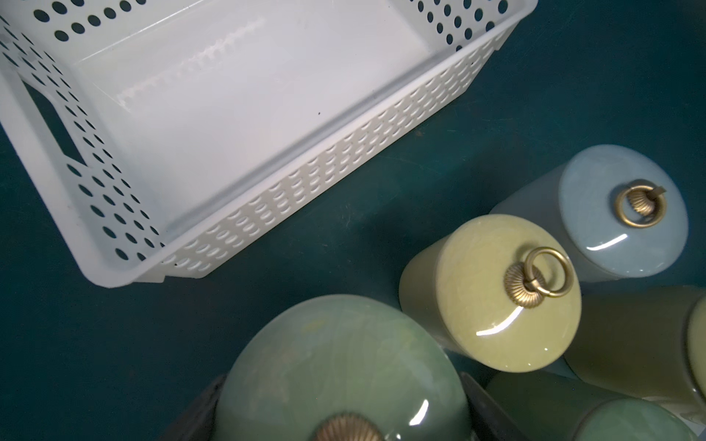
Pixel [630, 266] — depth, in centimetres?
14.1 cm.
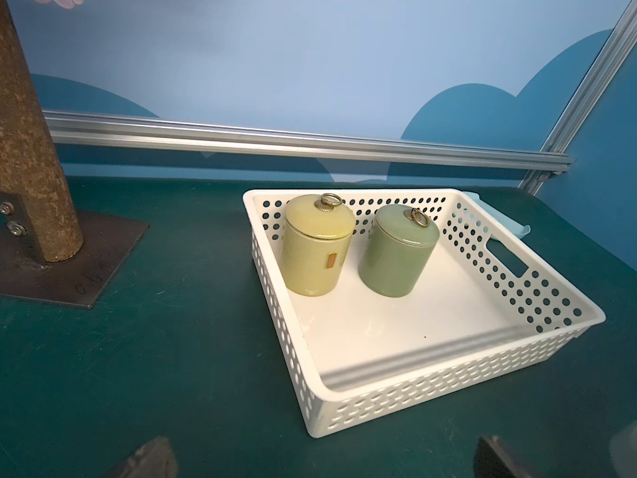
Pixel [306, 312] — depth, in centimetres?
34.1 cm.
